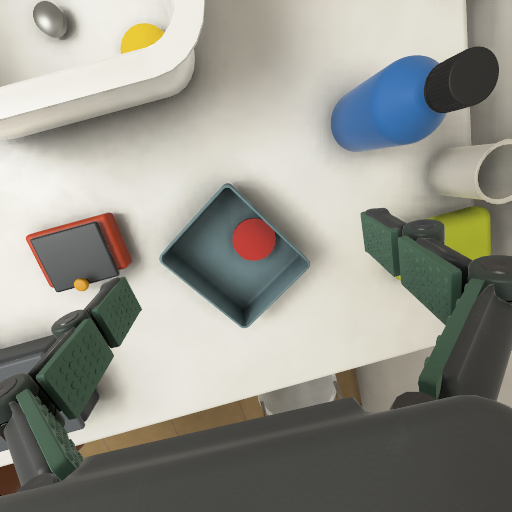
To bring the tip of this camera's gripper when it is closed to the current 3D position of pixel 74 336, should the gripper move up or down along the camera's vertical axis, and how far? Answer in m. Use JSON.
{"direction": "down", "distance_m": 0.030}

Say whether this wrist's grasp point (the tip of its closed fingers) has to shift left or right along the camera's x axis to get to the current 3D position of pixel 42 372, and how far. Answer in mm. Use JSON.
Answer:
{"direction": "left", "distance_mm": 70}

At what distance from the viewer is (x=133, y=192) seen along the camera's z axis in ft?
1.18

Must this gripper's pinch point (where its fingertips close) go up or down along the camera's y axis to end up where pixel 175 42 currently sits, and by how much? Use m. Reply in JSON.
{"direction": "up", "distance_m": 0.154}

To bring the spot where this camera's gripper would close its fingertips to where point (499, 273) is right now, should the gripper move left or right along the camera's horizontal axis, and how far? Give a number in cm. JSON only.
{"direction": "right", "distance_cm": 7.8}

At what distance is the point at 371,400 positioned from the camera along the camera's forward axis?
4.427 ft

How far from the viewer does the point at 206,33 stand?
319 millimetres

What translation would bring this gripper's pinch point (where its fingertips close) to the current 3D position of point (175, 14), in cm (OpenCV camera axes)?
(-4.9, -17.0, 3.0)

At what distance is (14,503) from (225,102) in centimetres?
36.6

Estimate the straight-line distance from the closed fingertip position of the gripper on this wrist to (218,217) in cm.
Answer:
21.4

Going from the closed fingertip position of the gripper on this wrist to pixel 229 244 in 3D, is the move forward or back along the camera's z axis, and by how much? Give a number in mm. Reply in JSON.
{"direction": "forward", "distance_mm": 214}

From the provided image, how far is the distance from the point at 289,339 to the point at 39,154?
15.73 inches

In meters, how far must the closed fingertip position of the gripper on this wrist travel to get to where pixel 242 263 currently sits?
0.22

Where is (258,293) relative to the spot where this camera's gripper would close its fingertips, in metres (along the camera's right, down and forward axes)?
(0.010, 0.048, 0.236)

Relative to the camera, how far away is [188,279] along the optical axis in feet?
1.15

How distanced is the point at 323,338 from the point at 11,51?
0.51 m

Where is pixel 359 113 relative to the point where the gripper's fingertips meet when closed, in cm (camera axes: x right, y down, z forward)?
(10.4, -13.8, 10.3)

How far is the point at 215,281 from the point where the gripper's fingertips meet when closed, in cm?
23.4

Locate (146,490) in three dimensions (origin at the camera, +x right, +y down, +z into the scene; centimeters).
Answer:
(-1.5, 3.3, 4.0)

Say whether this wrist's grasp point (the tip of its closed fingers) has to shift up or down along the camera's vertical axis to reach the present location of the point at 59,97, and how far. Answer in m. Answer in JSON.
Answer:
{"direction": "up", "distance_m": 0.118}
